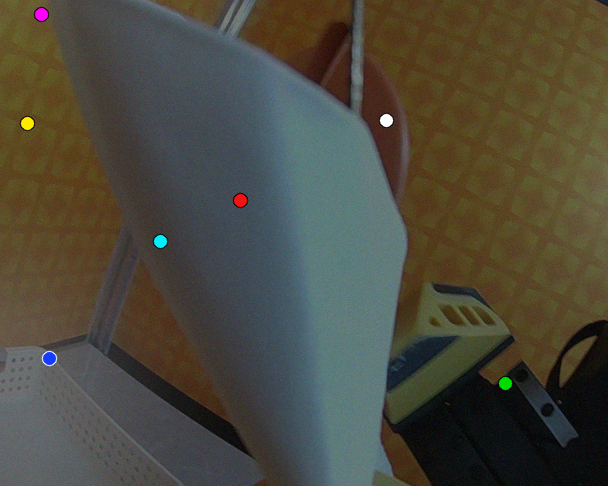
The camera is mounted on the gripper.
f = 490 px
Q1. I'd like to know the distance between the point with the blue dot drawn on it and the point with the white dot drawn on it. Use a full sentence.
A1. Going straight from the point with the blue dot drawn on it to the point with the white dot drawn on it covers 24.7 in.

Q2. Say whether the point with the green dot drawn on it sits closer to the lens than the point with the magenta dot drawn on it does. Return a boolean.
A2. True

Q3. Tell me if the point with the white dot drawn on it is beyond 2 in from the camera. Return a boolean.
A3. True

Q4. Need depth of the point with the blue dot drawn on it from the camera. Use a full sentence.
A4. The distance from the camera to the point with the blue dot drawn on it is 22.4 in.

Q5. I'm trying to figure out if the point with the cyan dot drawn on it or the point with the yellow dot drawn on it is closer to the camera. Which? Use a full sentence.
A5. For the point with the cyan dot drawn on it versus the point with the yellow dot drawn on it, closer to the camera is the point with the cyan dot drawn on it.

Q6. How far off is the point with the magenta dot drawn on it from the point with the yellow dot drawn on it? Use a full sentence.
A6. Going straight from the point with the yellow dot drawn on it to the point with the magenta dot drawn on it covers 5.5 in.

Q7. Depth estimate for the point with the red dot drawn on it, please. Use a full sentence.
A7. The camera is separated from the point with the red dot drawn on it by 1.8 in.

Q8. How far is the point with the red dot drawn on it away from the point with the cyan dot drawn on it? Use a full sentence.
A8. Measured point to point, the point with the red dot drawn on it and the point with the cyan dot drawn on it are 0.4 in apart.

